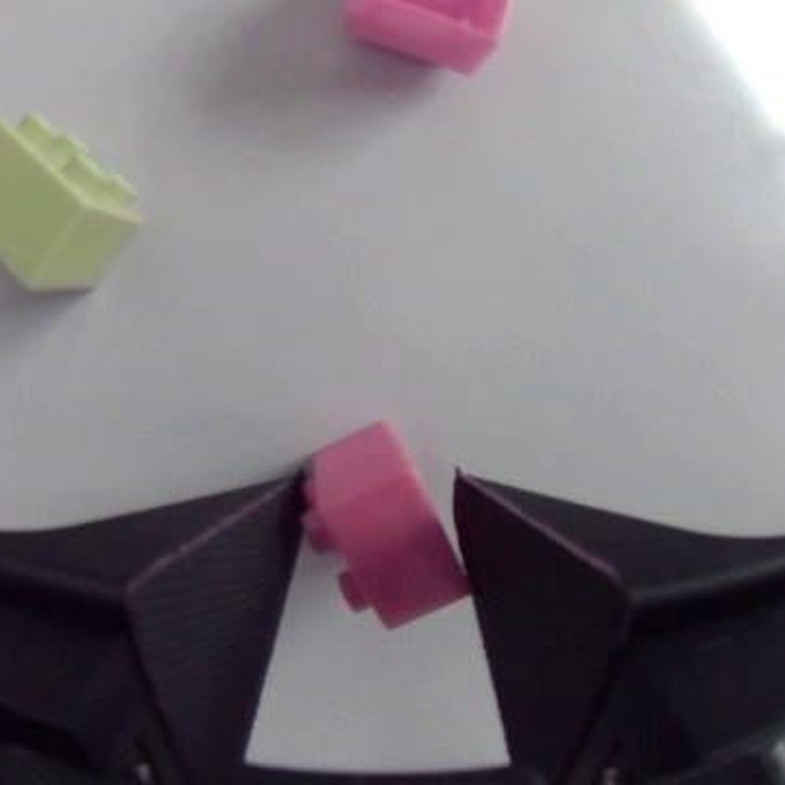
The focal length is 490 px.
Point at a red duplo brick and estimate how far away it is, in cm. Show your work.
Position in the image: (382, 526)
Edges: (332, 553), (430, 504)
Size in pixels = sqrt((430 - 332)^2 + (553 - 504)^2) = 110 px
Actual size: about 2.2 cm
Distance from the camera = focal length * actual size / size in pixels = 490 * 2.2 / 110 = 9.8 cm
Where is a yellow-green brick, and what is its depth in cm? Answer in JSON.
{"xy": [40, 201], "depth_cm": 6.8}
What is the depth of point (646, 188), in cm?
11.5
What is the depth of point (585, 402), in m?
0.121
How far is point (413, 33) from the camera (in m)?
0.087
